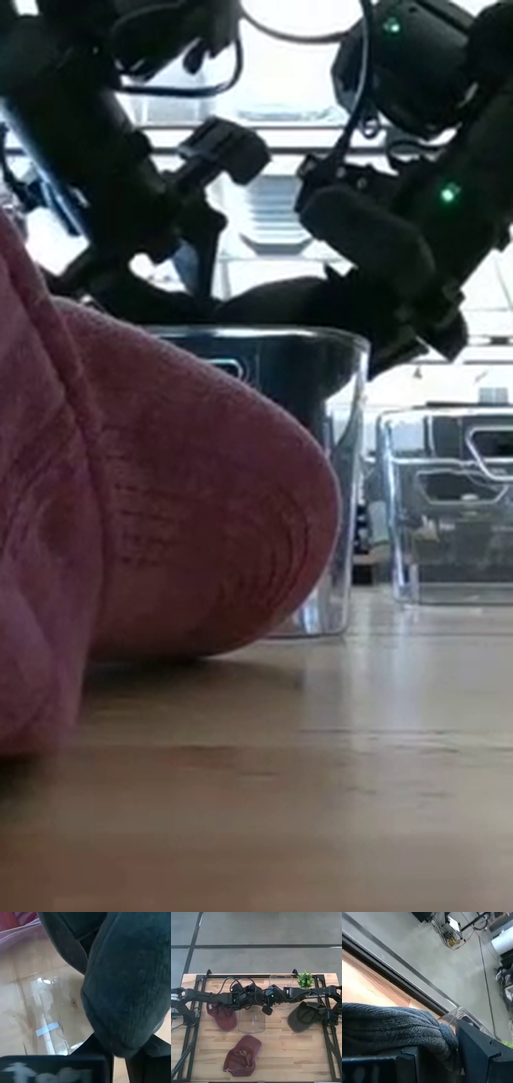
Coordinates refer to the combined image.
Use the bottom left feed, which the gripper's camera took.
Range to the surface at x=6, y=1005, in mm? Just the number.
250

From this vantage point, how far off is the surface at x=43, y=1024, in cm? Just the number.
23.2

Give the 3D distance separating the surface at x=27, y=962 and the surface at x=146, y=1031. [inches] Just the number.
10.0

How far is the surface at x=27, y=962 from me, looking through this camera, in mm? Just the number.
276

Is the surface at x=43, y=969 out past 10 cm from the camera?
Yes.

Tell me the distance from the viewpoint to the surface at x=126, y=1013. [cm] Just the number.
6.8

